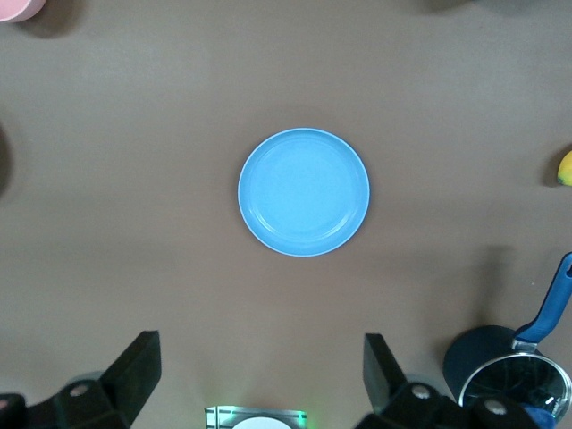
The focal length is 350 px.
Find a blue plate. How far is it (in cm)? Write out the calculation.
Pixel: (302, 183)
Edges: (258, 146), (349, 238)
Size in pixels = √((349 - 258)² + (238 - 146)²) = 129 px
Real size ≈ 19.9 cm
Distance = focal length × real size / size in pixels = 350 × 19.9 / 129 = 54.0 cm
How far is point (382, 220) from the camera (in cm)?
54.8
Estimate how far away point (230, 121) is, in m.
0.515
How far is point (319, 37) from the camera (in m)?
0.481
